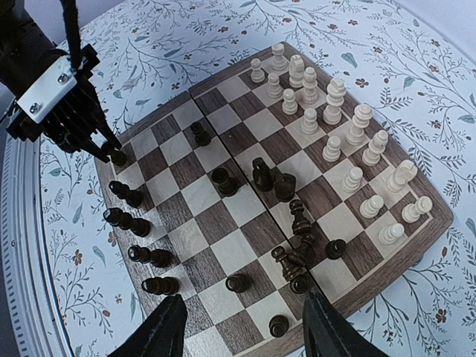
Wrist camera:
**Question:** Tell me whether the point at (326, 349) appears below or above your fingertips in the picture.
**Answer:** below

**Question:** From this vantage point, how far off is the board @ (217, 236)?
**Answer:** 21 centimetres

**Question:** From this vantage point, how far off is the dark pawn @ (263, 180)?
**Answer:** 20 centimetres

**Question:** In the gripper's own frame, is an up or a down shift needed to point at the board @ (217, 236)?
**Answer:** down

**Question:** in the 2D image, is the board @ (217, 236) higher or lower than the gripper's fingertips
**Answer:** higher

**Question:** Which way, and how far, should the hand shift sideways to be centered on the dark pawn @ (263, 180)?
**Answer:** 2 centimetres right

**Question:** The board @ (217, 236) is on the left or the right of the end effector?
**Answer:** left

